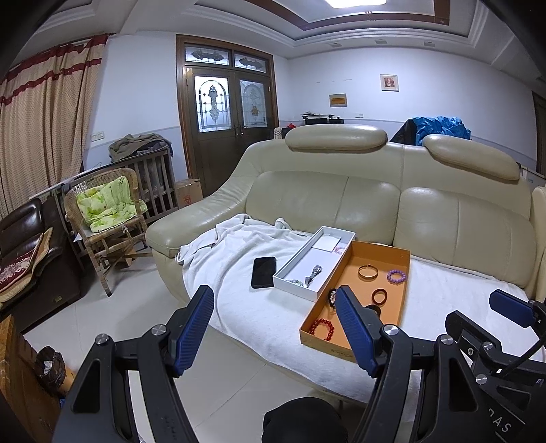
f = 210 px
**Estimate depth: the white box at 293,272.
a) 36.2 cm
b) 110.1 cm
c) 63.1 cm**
c) 63.1 cm

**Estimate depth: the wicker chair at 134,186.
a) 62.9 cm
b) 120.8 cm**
b) 120.8 cm

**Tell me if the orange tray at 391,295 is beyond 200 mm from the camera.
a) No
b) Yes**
b) Yes

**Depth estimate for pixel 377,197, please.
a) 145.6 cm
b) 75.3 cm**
b) 75.3 cm

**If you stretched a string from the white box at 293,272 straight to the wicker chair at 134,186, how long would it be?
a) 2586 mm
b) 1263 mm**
b) 1263 mm

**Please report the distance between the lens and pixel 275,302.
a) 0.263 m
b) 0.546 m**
b) 0.546 m

